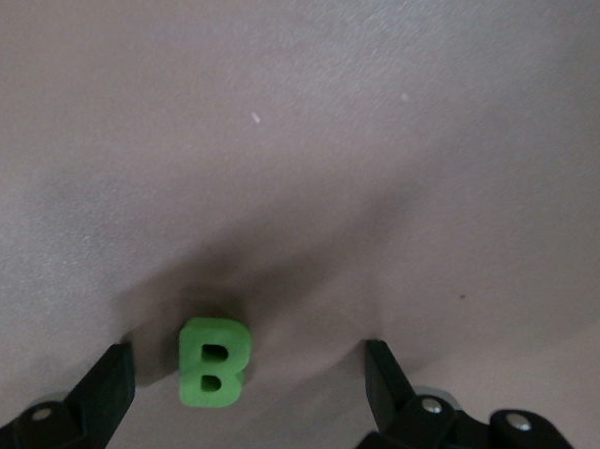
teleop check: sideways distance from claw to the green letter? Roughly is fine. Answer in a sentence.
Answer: I'd say 0.01 meters left.
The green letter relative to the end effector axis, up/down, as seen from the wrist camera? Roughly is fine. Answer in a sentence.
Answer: Jog 0.01 meters up.
